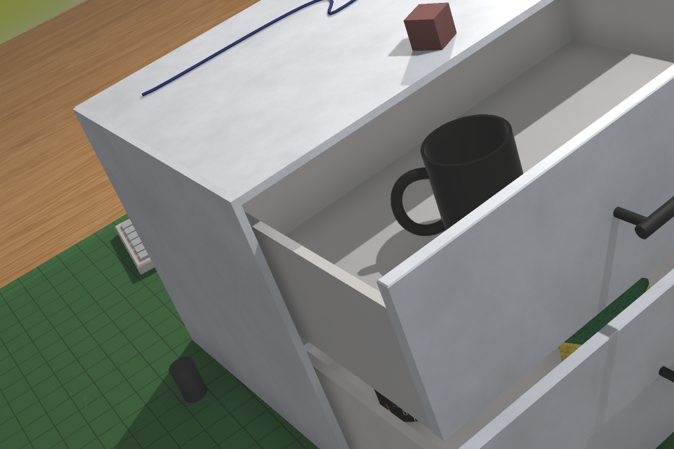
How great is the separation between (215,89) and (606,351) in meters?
0.414

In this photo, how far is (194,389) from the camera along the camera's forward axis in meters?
1.058

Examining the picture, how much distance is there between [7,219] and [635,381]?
3.004 meters

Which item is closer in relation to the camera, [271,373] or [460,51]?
[460,51]

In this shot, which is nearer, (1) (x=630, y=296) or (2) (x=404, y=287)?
(2) (x=404, y=287)

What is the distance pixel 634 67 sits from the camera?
1019mm

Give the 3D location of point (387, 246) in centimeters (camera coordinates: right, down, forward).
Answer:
(4.4, 1.9, 90.3)

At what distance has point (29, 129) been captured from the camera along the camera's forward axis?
4.063 m

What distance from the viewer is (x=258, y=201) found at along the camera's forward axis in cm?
94.2

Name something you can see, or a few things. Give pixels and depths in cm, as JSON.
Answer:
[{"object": "mug", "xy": [464, 178], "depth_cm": 79.9}]

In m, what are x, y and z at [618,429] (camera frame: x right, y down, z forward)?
(0.216, 0.157, 0.787)

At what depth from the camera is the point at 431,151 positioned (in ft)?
2.777

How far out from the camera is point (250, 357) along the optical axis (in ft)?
3.198

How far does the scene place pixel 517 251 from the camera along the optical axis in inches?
26.82

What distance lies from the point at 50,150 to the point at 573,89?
10.164 ft

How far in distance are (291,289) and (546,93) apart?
15.30 inches

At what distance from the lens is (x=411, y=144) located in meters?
1.024

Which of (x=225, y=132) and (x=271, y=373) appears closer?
(x=225, y=132)
